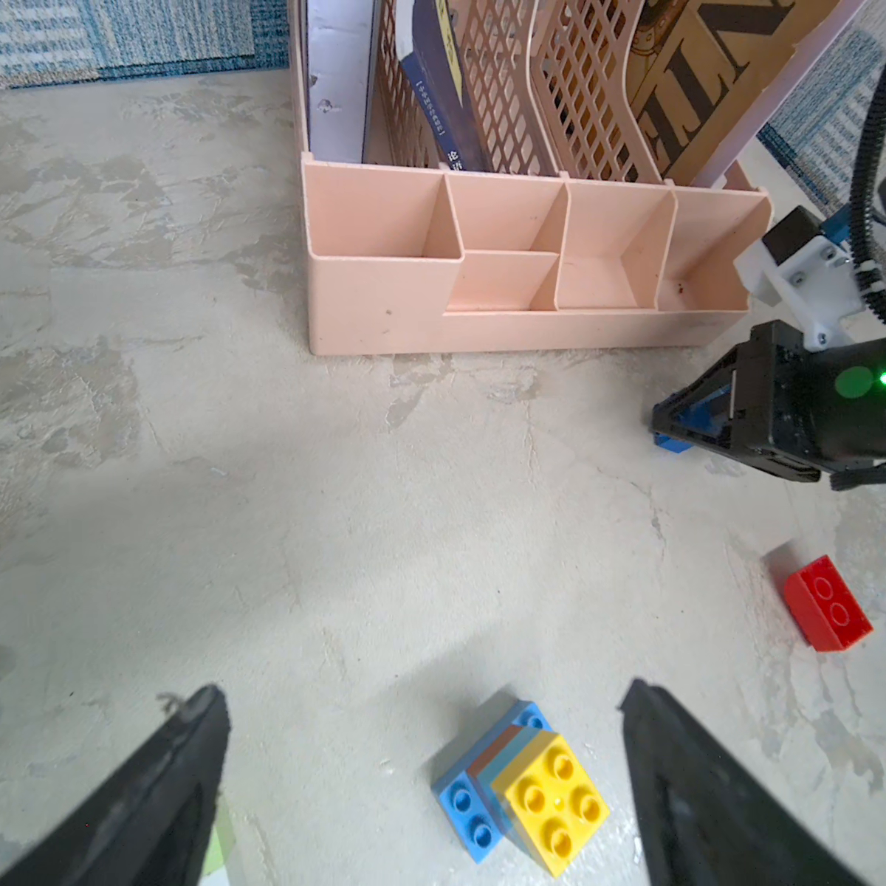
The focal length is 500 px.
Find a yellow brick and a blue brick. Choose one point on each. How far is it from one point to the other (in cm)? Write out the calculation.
Yellow brick: pixel (546, 791), depth ≈ 19.0 cm
Blue brick: pixel (472, 819), depth ≈ 23.2 cm
Difference in the image plane ≈ 4.8 cm
Depth difference = 23.2 - 19.0 = 4.2 cm
Straight-line distance = √(difference in the image plane² + depth difference²) = √(4.8² + 4.2²) = 6.4 cm
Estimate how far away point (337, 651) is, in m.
0.262
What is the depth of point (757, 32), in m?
0.290
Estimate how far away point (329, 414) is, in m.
0.315
